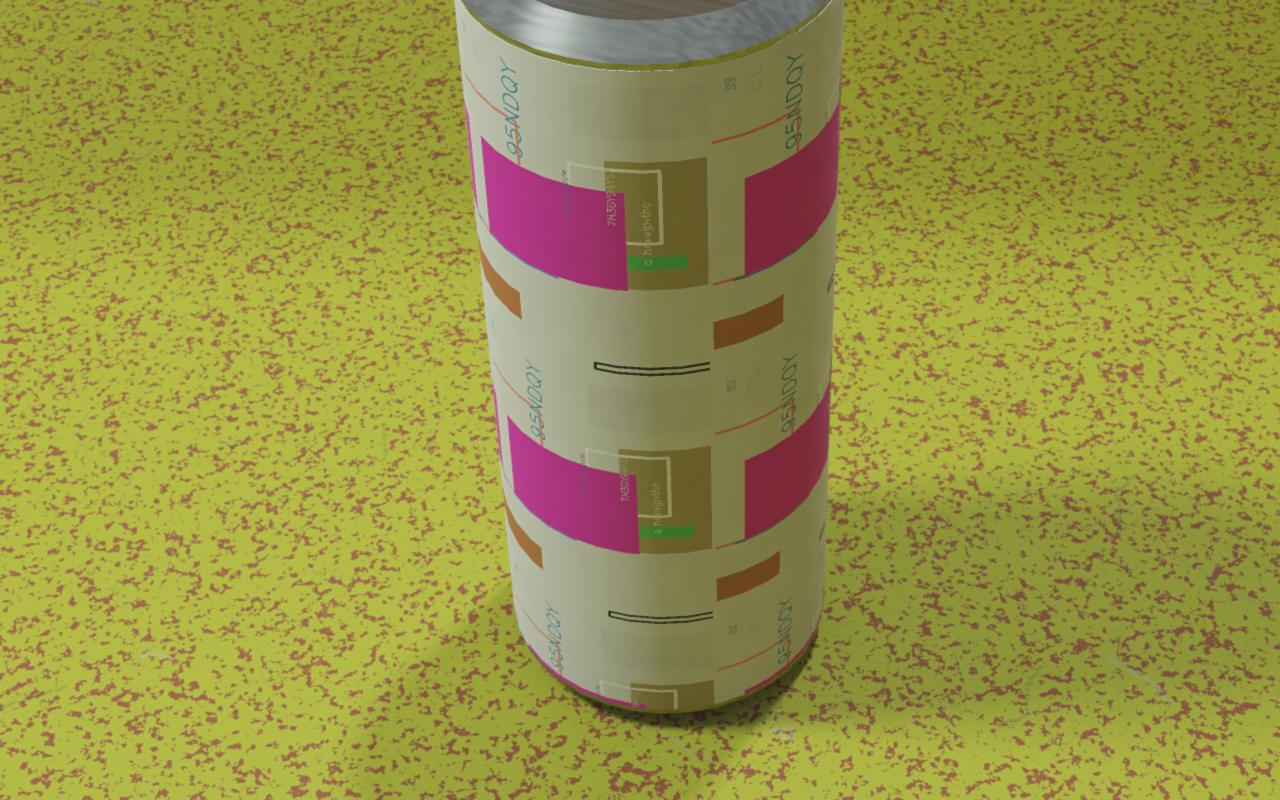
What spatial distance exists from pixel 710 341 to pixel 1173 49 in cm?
23.8

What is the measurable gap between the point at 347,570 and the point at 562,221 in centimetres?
11.8

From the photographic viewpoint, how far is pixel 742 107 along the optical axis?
0.30m

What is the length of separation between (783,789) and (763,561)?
39mm

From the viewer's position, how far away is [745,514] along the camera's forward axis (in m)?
0.35

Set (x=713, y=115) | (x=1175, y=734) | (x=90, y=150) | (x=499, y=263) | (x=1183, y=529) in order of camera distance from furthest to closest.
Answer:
(x=90, y=150)
(x=1183, y=529)
(x=1175, y=734)
(x=499, y=263)
(x=713, y=115)

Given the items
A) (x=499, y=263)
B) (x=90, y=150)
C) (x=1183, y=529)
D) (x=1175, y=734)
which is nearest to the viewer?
(x=499, y=263)

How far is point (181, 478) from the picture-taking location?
1.392ft

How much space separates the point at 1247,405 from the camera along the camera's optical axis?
430 mm

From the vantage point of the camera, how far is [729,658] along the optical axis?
36.7cm

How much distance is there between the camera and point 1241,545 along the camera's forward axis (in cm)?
40.3

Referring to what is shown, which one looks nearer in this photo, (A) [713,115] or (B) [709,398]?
(A) [713,115]

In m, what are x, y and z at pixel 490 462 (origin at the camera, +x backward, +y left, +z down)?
(-0.425, 0.028, 0.012)

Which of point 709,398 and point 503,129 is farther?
point 709,398

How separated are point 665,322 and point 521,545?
2.51 inches

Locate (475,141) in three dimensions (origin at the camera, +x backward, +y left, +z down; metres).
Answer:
(-0.318, 0.023, -0.036)

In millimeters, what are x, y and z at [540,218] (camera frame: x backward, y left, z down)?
(-312, 14, -25)

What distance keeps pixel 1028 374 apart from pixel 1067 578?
5.4 centimetres

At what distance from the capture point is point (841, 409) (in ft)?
1.42

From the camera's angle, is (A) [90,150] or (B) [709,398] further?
(A) [90,150]

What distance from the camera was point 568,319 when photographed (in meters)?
0.32

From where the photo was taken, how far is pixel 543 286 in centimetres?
32.0

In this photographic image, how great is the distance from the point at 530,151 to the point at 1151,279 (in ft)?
0.64
